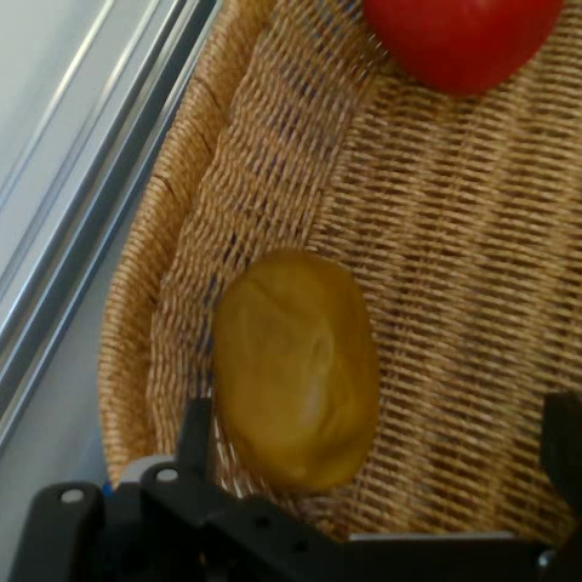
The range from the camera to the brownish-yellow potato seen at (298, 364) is 24.6 centimeters.
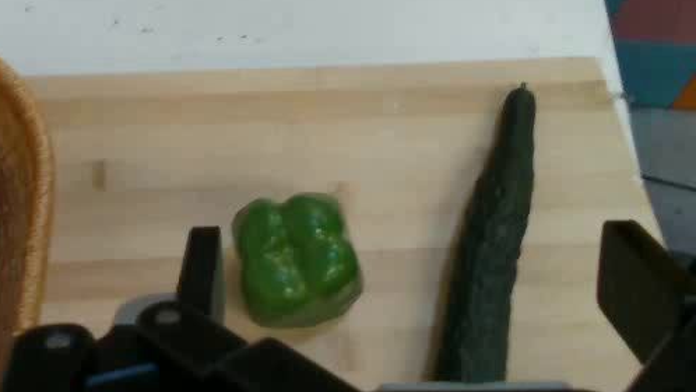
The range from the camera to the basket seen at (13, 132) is 48.9 centimeters.
